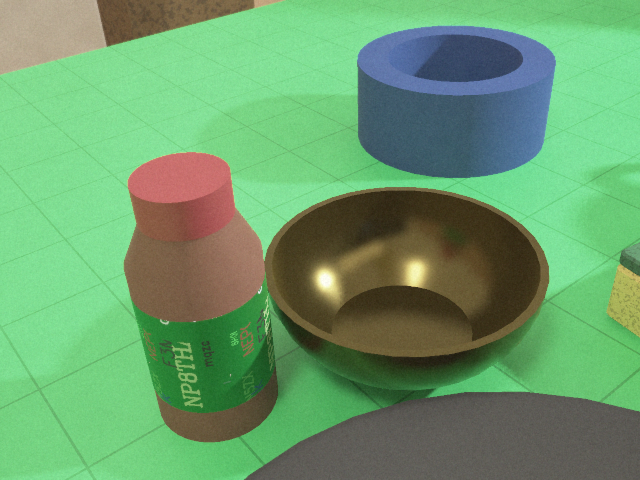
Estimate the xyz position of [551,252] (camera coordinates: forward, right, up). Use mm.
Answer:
(319, 106, -6)

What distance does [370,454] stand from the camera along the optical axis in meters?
0.208

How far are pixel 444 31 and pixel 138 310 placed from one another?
0.297 meters

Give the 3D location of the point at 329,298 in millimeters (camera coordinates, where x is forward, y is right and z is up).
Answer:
(287, 4, -24)

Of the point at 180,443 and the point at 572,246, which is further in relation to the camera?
the point at 572,246

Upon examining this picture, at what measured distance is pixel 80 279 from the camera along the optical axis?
31.8 centimetres

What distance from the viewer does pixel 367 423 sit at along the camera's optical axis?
0.212 metres

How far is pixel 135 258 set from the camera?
0.679 ft

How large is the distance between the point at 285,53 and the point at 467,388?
0.369 m

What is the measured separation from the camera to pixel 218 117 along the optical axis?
17.98 inches

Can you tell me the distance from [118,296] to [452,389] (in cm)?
15.0

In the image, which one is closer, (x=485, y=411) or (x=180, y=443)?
(x=485, y=411)

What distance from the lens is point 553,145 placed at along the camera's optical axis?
1.327 feet

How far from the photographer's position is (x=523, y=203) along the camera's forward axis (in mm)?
354

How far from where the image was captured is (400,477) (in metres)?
0.206

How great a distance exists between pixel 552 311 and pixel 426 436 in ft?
0.333

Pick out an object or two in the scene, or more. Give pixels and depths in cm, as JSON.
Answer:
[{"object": "bottle", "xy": [200, 298], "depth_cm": 20.3}]

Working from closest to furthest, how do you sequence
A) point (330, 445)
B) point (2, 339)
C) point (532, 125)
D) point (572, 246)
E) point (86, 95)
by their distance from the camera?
1. point (330, 445)
2. point (2, 339)
3. point (572, 246)
4. point (532, 125)
5. point (86, 95)
